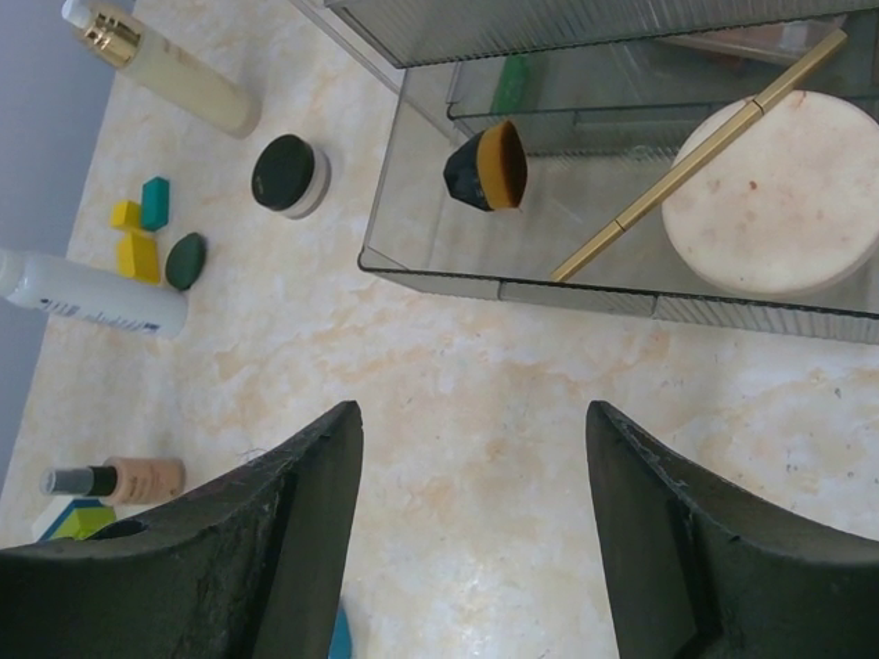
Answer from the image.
### If you widened the canvas to add room next to the white bottle at (47, 284) on the side away from the beige round disc, which edge would you extend, left or right?
left

### Suppose a tracker confused the two and placed the beige round disc at the white bottle at (47, 284)'s location. In the image, is its error toward the left or right?
left

### Using a heat-style depth colormap where near is light and far is dark, would the white bottle at (47, 284) or the beige round disc be the lighter patch? Answer the white bottle at (47, 284) or the beige round disc.
the beige round disc

